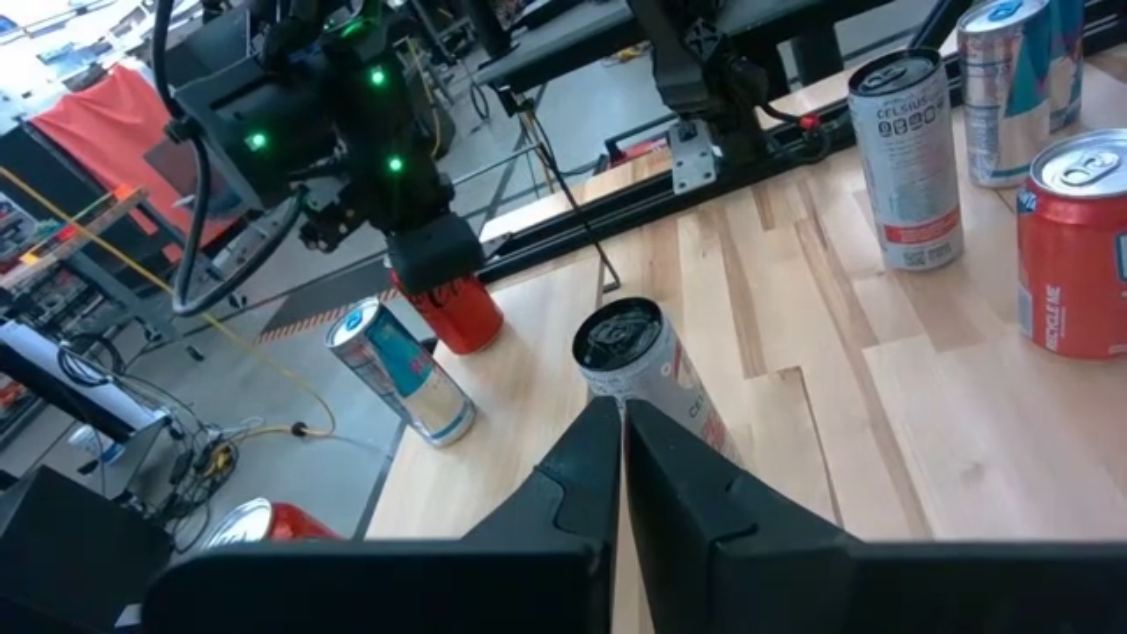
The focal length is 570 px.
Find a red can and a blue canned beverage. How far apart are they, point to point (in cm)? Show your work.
Red can: pixel (1075, 192), depth ≈ 28.2 cm
Blue canned beverage: pixel (1004, 27), depth ≈ 39.6 cm
Difference across the image ≈ 15.2 cm
Depth difference = 39.6 - 28.2 = 11.4 cm
Straight-line distance = sqrt(difference across the image^2 + depth difference^2) = sqrt(15.2^2 + 11.4^2) = 19.0 cm
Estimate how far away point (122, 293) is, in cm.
365.3
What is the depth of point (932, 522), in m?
0.31
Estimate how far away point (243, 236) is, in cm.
490.1
